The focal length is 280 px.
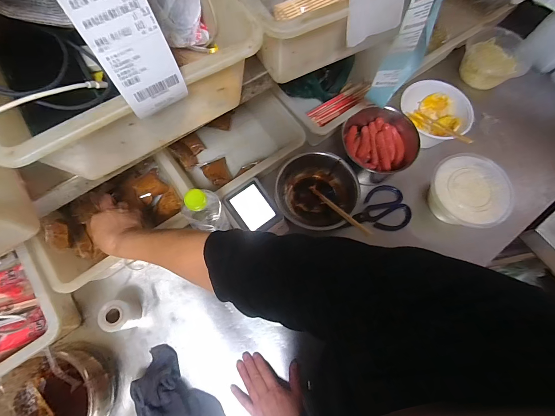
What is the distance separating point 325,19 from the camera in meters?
0.31

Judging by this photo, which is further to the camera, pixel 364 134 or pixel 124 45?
pixel 364 134

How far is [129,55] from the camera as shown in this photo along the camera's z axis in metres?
0.23

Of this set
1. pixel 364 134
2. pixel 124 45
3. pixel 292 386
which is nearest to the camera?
pixel 124 45

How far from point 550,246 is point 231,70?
32.36 inches

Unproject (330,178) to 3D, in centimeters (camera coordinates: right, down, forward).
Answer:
(12.8, -7.1, 68.3)

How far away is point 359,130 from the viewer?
72.0 centimetres

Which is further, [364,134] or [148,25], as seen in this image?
[364,134]

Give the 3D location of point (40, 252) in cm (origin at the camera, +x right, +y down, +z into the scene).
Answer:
(-41.2, 7.8, 49.2)

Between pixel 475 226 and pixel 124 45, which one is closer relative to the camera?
pixel 124 45

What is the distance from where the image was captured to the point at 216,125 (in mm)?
727

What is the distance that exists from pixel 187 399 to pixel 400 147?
2.245 ft

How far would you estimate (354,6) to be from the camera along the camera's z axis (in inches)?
11.95

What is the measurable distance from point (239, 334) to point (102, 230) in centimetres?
31.9

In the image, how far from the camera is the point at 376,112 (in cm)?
69.5

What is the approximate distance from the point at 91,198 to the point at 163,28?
0.36 m

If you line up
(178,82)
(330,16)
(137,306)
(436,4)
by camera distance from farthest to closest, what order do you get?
1. (137,306)
2. (436,4)
3. (330,16)
4. (178,82)

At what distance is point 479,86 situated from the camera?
2.620ft

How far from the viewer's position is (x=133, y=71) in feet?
0.79

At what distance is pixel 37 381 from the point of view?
505 mm

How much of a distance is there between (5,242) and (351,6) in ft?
1.44

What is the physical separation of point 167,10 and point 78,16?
0.533ft

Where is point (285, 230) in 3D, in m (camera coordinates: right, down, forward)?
(0.018, 0.049, 0.630)
